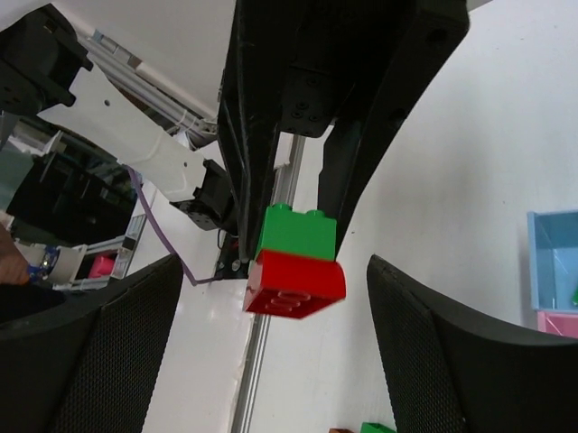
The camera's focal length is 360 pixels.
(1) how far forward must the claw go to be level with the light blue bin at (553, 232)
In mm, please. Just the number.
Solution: 90
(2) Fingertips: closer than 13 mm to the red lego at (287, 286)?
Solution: No.
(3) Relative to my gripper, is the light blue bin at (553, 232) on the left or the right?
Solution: right
